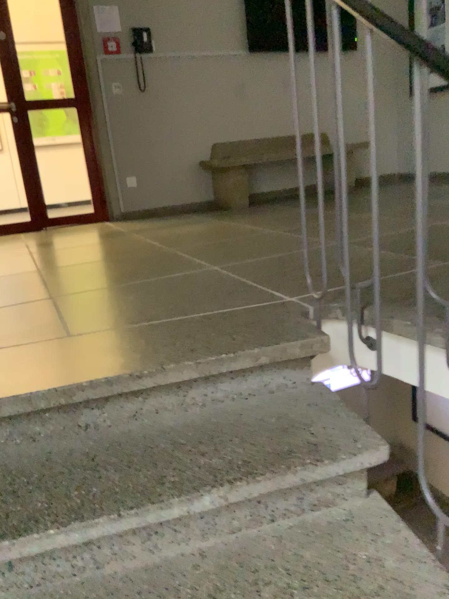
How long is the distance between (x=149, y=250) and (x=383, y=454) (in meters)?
2.03

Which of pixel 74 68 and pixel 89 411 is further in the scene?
pixel 74 68

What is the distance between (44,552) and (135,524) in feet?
0.62

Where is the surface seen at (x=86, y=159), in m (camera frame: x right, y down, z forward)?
(-1.26, -1.23, 4.61)

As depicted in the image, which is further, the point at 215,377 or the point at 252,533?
the point at 215,377

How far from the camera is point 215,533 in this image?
112 centimetres

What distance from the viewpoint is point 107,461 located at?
3.79 feet

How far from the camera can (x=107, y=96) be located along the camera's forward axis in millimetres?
4504

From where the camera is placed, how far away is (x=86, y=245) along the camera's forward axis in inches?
132

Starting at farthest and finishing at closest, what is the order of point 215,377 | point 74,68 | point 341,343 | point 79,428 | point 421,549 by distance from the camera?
point 74,68 > point 341,343 > point 215,377 > point 79,428 > point 421,549

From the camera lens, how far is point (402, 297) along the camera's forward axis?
1.60 metres

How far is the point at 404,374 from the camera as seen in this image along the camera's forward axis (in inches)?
50.7

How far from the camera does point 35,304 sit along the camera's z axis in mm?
1963

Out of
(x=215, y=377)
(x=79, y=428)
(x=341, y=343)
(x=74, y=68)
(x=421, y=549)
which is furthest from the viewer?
(x=74, y=68)

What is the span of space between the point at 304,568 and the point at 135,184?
4.16 m

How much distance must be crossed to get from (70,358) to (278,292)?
2.57 ft

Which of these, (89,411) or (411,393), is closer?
(411,393)

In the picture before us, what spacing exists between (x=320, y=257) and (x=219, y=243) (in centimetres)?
134

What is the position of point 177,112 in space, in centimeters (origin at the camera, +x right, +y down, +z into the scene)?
(-44, -172, 477)

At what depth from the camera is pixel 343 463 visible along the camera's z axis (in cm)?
110

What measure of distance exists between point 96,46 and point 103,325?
144 inches

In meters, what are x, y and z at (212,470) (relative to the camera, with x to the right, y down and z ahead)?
(-0.02, 0.39, 1.10)

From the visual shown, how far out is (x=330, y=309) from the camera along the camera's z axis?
165 cm
